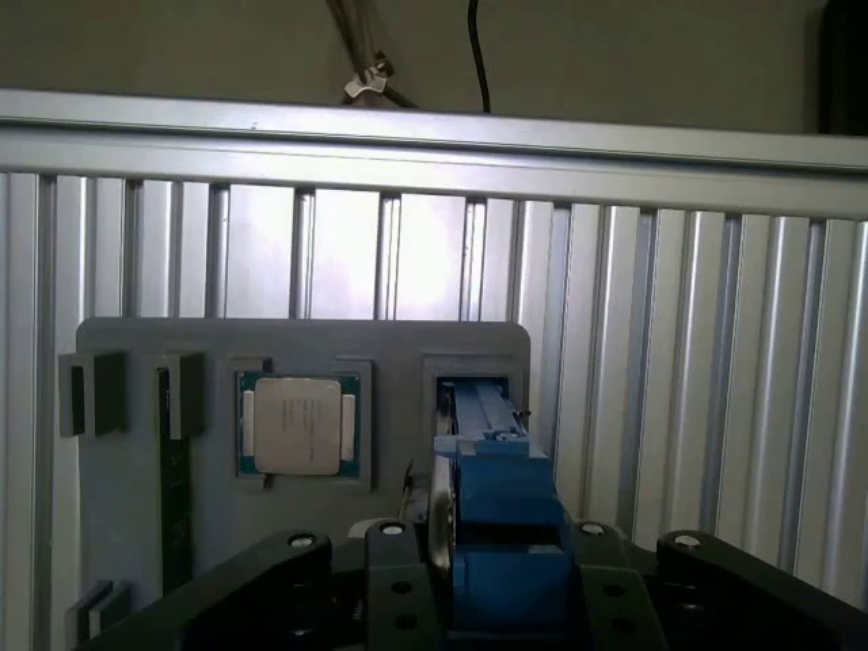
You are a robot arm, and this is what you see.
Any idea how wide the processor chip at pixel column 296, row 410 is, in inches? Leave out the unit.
1.4
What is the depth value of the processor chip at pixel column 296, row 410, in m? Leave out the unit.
0.226
